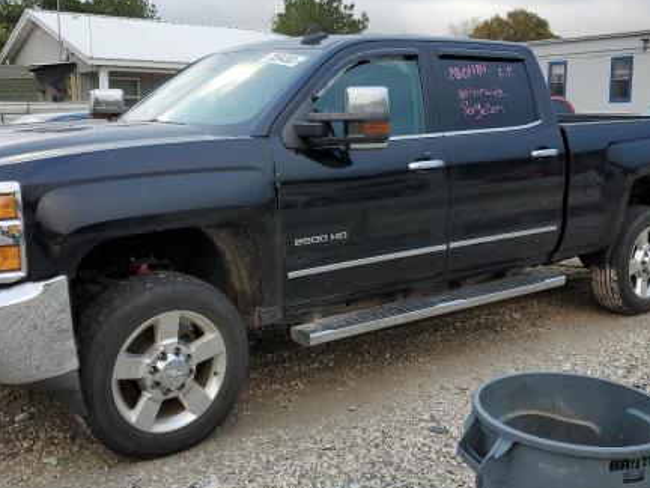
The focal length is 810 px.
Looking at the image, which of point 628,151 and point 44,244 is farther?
point 628,151

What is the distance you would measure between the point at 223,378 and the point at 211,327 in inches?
10.7

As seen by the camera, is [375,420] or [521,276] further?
[521,276]

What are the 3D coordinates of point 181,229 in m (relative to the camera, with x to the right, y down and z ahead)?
(-0.71, -0.07, 3.95)

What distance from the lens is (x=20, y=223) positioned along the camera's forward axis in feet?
10.7

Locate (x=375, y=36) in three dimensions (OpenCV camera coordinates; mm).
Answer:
(291, -1196, 4683)

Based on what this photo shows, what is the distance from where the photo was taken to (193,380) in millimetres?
3816

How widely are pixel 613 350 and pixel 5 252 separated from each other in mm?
3964

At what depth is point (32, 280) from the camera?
3.34 meters

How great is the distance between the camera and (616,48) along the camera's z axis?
24964mm

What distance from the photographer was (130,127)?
168 inches

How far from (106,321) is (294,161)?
1252 millimetres

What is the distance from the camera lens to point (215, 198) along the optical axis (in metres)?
3.79

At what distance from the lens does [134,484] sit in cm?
357

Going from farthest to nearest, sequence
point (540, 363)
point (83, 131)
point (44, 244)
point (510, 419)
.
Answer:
point (540, 363)
point (83, 131)
point (44, 244)
point (510, 419)

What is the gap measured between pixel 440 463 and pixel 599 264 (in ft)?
9.59

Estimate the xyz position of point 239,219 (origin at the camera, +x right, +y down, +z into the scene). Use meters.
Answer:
(-0.41, -0.12, 3.90)

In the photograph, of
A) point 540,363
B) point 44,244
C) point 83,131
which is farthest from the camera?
point 540,363

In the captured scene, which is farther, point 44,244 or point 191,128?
point 191,128

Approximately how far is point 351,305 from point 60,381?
1.74m

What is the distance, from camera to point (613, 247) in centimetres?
598

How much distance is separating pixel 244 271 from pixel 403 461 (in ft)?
3.98

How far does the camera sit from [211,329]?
12.4ft
